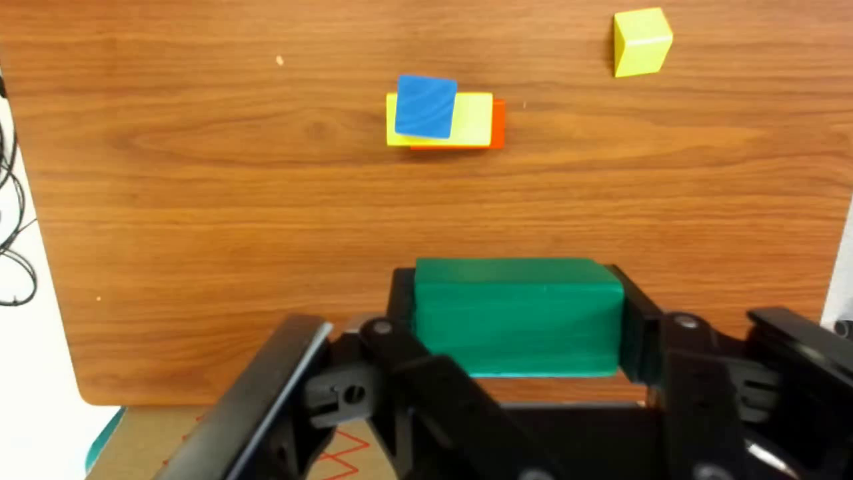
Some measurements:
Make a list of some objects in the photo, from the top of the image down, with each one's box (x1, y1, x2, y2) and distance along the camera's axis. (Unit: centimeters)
yellow cube: [614, 7, 673, 77]; 29.9 cm
blue cube: [395, 75, 458, 139]; 25.1 cm
yellow rectangular block: [387, 93, 493, 147]; 28.2 cm
red block: [410, 99, 506, 151]; 31.5 cm
cardboard box: [87, 407, 397, 480]; 40.1 cm

